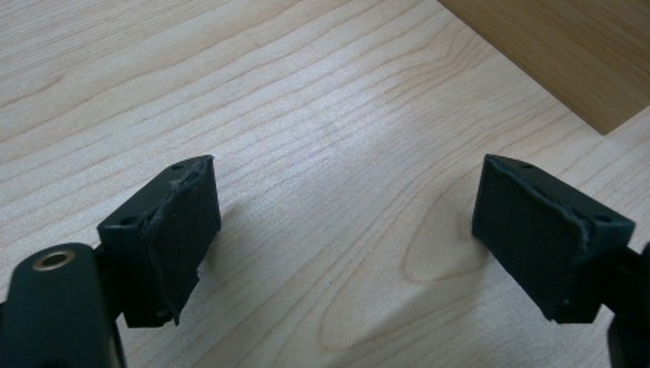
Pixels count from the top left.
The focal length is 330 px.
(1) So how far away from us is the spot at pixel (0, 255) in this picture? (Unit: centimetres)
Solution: Roughly 9.6 centimetres.
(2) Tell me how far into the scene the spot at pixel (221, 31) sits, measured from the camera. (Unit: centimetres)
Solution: About 13.3 centimetres.
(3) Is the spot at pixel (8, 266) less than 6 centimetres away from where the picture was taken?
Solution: No.
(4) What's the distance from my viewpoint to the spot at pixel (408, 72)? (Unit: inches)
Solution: Looks like 4.9 inches.
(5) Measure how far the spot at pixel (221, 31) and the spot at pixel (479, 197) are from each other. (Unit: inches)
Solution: Roughly 4.5 inches.
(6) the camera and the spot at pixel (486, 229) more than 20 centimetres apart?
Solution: No.
